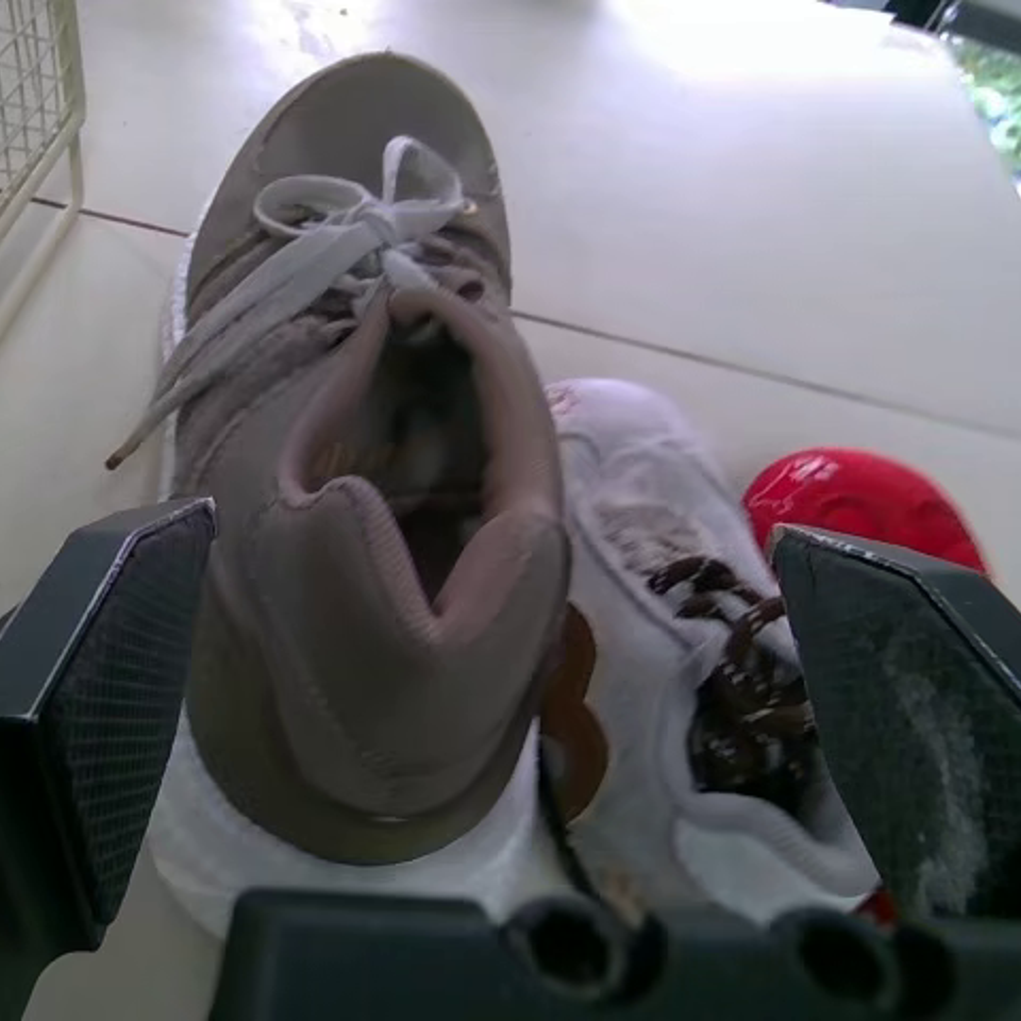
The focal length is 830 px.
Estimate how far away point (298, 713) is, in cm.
11.0
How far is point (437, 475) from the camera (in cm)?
13.9
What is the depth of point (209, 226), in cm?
19.0
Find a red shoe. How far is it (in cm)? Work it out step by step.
Location: (860, 494)
Edge pixels: (748, 489), (959, 516)
Size in the image = sqrt((959 - 748)**2 + (516 - 489)**2) = 213 px
True size ~ 5.7 cm
Distance from the camera = focal length * true size / size in the image = 830 * 5.7 / 213 = 22.2 cm
